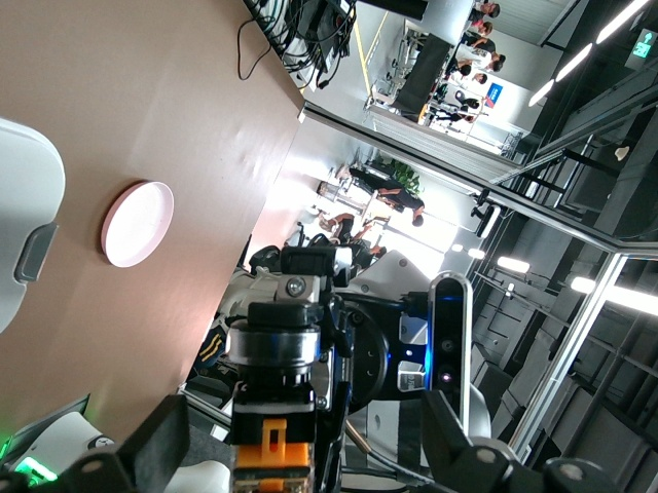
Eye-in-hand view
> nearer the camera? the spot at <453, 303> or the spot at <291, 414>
the spot at <291, 414>
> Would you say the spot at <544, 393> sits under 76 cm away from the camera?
no
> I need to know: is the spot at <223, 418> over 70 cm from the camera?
yes
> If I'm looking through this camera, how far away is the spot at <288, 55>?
114.3 cm
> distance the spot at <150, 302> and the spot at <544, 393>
128.2 cm
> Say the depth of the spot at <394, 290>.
34.3 cm
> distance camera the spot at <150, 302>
100.9 cm
